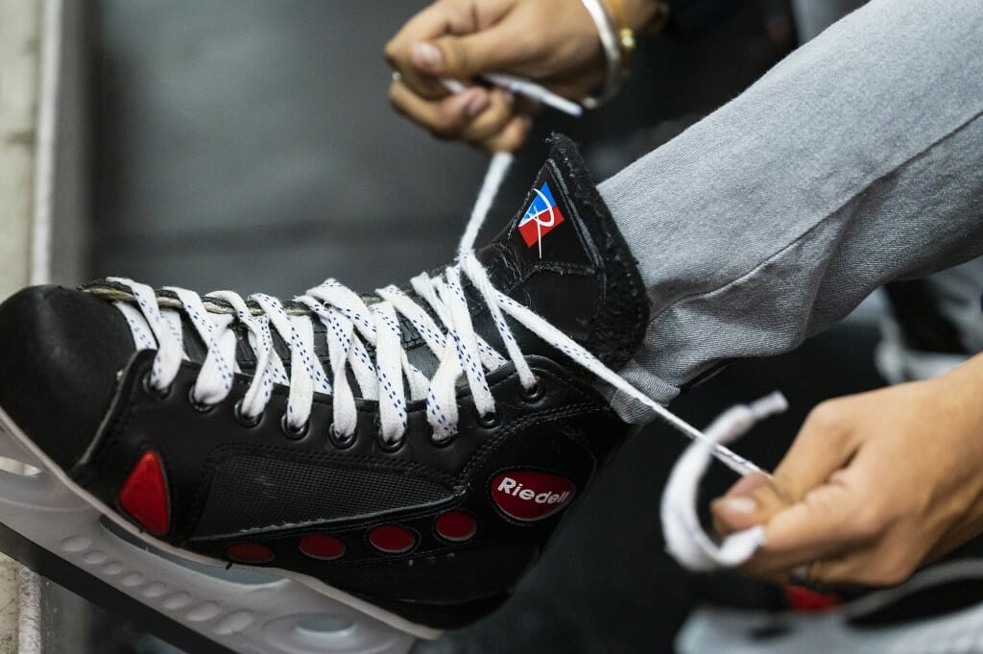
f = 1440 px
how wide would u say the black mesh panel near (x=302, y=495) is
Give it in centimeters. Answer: Roughly 2.6 cm
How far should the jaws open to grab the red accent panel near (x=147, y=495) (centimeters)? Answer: Roughly 2.1 cm
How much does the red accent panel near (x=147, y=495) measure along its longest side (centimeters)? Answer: Roughly 3.3 cm
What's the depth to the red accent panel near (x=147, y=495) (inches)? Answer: Roughly 24.1 in
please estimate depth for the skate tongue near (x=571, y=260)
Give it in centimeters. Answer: Roughly 63.2 cm
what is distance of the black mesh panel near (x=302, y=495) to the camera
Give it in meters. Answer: Roughly 0.638 m
